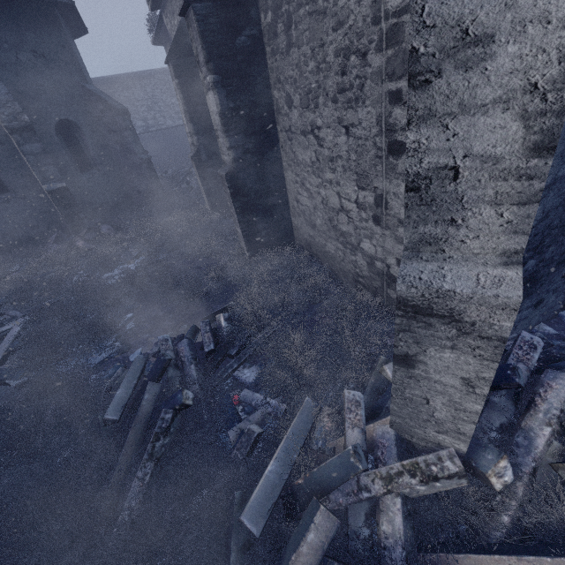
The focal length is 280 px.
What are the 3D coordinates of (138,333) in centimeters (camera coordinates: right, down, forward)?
(-272, 96, 533)

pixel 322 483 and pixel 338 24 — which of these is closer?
pixel 322 483

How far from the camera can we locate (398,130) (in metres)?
3.02

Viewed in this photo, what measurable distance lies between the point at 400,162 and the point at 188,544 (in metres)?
4.23

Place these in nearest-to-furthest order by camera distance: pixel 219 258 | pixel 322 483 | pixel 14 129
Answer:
pixel 322 483, pixel 219 258, pixel 14 129

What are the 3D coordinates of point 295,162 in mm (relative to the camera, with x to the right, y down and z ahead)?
(244, -2284, 5395)

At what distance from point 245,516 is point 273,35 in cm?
626

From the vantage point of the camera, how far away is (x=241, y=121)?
524cm

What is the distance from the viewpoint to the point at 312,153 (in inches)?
185

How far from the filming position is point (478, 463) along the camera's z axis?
2.29 metres

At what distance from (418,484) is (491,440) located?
2.80 ft

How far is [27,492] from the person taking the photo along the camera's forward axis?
300 cm

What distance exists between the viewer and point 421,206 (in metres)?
1.58

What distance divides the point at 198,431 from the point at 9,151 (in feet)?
38.3

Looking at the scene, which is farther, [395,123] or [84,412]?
[84,412]

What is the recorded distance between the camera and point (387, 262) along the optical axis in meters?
3.99

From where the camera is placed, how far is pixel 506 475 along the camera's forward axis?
224 cm

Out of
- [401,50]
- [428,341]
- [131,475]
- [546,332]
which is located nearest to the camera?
[428,341]

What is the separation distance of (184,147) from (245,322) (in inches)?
1428

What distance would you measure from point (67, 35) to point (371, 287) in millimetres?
14219

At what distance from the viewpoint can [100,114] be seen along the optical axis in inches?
437

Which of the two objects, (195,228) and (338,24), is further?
(195,228)

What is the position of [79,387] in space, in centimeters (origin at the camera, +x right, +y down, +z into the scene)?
(-302, 156, 421)
